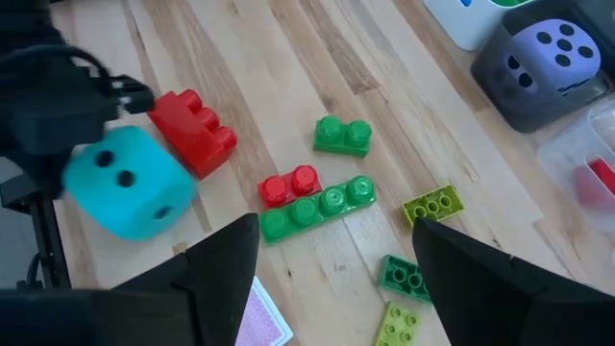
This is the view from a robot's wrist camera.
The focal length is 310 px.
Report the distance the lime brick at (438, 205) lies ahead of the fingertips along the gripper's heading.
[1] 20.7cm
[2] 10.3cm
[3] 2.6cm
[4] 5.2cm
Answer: [1] 20.7cm
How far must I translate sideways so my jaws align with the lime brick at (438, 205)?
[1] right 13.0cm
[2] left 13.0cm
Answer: [1] right 13.0cm
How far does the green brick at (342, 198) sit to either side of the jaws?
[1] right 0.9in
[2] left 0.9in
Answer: [1] right 0.9in
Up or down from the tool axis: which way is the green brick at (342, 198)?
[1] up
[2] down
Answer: [2] down
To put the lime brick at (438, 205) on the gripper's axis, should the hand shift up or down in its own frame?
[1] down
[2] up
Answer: [1] down
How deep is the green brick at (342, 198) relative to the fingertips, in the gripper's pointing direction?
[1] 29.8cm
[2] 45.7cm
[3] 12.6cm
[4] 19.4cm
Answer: [4] 19.4cm
